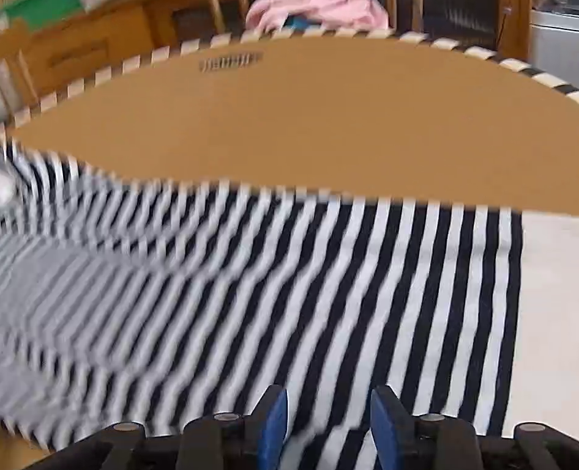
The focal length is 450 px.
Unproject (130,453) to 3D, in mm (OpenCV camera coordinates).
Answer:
(-30, 39, 75)

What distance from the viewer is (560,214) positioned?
0.785 ft

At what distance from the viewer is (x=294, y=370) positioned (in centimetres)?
19.3

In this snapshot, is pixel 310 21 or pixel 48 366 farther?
pixel 310 21

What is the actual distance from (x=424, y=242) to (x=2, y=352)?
0.834ft

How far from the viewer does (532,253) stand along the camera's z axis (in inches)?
8.66

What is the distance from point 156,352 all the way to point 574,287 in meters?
0.211

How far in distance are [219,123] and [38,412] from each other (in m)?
0.278

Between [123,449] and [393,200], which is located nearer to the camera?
[123,449]

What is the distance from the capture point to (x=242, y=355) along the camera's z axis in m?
0.204

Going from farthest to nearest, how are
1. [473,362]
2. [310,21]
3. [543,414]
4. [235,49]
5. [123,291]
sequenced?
[310,21], [235,49], [123,291], [473,362], [543,414]

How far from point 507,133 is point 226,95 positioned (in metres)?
0.263

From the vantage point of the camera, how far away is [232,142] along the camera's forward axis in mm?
361

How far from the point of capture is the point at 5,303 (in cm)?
26.5

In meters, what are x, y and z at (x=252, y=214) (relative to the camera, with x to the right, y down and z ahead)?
(-0.022, -0.013, 0.278)

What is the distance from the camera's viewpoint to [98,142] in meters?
0.420

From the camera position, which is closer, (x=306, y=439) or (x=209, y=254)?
(x=306, y=439)

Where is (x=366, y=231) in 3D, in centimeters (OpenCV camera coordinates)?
(4.2, -0.2, 25.1)

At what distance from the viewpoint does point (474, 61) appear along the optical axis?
424 mm

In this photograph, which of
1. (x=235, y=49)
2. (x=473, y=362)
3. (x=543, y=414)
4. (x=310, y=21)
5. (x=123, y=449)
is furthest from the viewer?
(x=310, y=21)

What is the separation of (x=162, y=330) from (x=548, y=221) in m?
0.221

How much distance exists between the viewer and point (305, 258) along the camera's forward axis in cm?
24.3

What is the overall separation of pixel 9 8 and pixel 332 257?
1.104 metres
